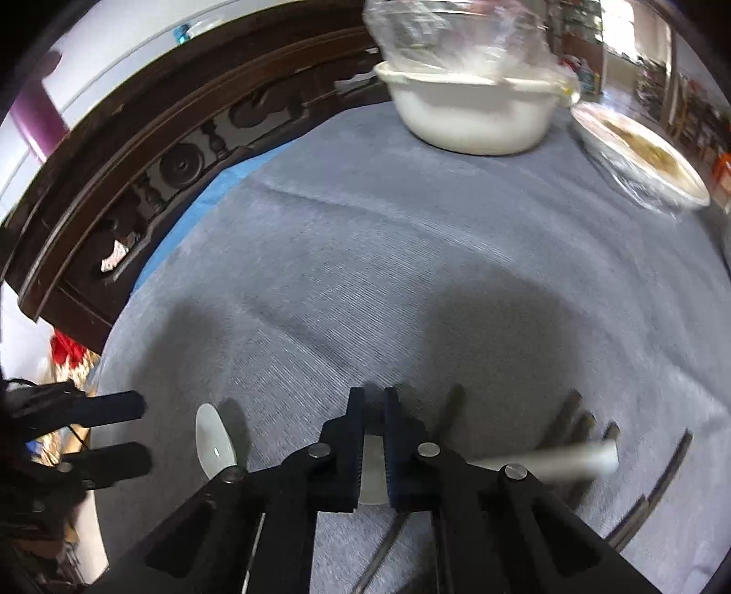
Given 8 inches, is the spot at pixel column 349, row 375 nearer the camera than that? True or false?
True.
Looking from the camera, how much further away is the spot at pixel column 437, row 439 than the spot at pixel column 394, row 467?
1.6 inches.
Tell which is farther away: the spot at pixel column 357, row 372 or the spot at pixel column 307, row 236.
The spot at pixel column 307, row 236.
Distance between the spot at pixel column 219, row 325 and the spot at pixel column 349, row 375 please
4.1 inches.
Compute the depth of the spot at pixel column 280, row 254 in camera coordinates.
7.7 inches.
What's the distance to the spot at pixel column 219, row 325 from the camera position?
6.9 inches.
